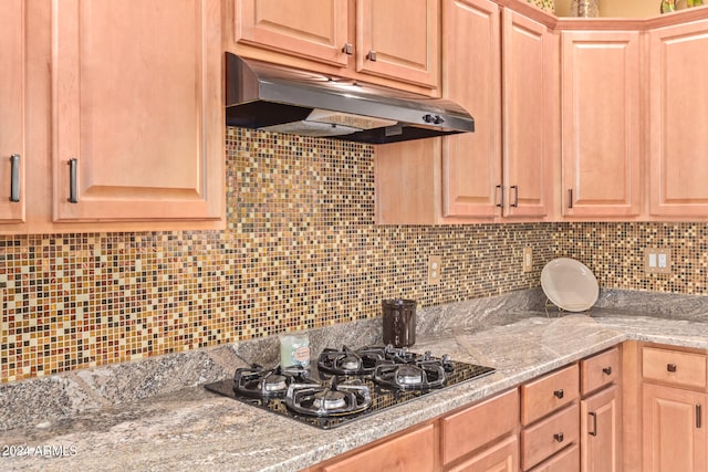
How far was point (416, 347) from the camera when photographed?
2350mm

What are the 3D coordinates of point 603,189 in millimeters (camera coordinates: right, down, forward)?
(1237, -230, 2951)

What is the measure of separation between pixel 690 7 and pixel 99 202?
2911mm

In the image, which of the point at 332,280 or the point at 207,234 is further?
the point at 332,280

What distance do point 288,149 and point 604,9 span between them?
2.33 metres

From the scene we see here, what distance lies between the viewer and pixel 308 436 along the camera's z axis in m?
1.39

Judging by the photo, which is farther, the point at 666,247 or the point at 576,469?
the point at 666,247

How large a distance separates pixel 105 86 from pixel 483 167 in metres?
1.59

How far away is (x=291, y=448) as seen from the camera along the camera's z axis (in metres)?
1.32

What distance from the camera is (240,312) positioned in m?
2.01

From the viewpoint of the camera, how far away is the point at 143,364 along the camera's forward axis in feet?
5.65

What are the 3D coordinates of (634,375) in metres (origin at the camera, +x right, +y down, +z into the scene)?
(1.22, 0.61, 2.59)

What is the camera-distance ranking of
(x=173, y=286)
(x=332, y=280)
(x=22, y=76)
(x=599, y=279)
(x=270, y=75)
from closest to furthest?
(x=22, y=76) < (x=270, y=75) < (x=173, y=286) < (x=332, y=280) < (x=599, y=279)

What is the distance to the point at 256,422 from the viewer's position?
1.49 m

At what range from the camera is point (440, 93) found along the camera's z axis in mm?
2277

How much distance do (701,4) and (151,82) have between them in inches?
108

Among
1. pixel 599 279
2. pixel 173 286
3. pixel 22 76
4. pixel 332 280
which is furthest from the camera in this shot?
pixel 599 279

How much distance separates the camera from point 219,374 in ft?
6.23

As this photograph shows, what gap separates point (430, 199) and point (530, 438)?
36.8 inches

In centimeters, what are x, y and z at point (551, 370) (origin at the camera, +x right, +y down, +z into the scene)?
(72, 49, 218)

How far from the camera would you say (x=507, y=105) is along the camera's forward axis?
8.48 ft

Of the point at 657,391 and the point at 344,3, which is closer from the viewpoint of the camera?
the point at 344,3

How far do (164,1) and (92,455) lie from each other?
1.05 metres
